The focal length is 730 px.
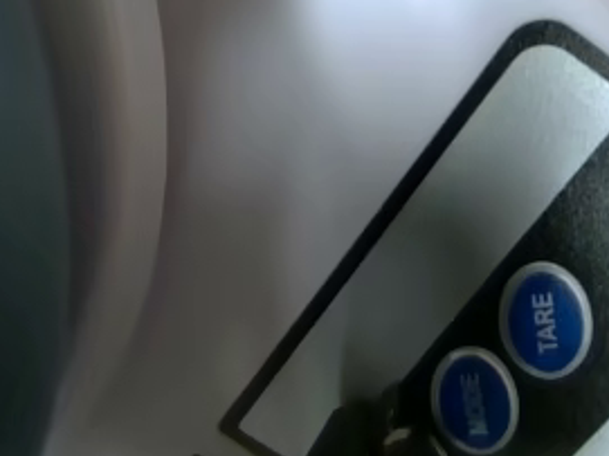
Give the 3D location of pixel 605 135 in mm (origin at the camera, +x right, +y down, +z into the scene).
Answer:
(34, -10, 78)

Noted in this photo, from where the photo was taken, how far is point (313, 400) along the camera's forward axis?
9.9 cm

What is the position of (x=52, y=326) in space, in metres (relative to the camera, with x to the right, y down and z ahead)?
(-0.031, 0.012, 0.096)

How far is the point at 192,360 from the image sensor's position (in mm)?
100

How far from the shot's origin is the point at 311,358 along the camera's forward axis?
9.7 cm

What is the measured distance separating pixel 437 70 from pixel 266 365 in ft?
0.15

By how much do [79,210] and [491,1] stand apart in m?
0.06

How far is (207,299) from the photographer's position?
0.318ft

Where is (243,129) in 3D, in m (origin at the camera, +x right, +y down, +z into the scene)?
(-0.007, -0.012, 0.088)

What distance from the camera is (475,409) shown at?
9.3cm

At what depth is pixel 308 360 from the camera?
0.10 m

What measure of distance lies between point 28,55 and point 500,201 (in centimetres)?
5.7

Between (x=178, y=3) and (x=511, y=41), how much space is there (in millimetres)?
39

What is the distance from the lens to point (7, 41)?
8.5 cm

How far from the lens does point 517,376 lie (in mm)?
91

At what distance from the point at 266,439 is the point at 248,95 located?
0.05 metres

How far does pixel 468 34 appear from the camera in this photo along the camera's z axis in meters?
0.08
